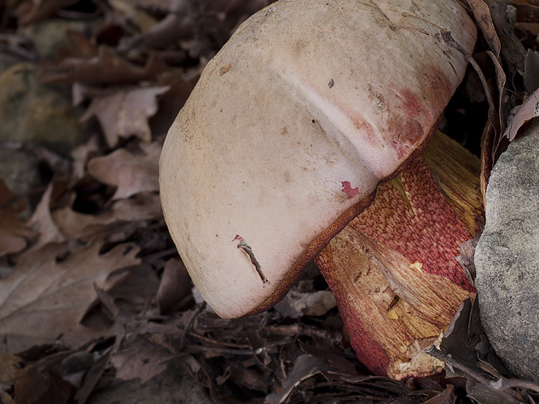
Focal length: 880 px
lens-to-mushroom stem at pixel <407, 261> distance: 29.9 centimeters.
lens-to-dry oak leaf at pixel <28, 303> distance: 39.9 centimeters.
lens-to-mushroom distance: 27.0 centimeters.
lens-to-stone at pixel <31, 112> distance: 50.7 centimeters.
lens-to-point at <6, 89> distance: 52.4 centimeters.
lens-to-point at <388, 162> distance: 26.7 centimeters.
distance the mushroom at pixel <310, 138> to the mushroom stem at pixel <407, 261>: 6.2 centimeters.
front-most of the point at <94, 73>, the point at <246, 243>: The point at <246, 243>.
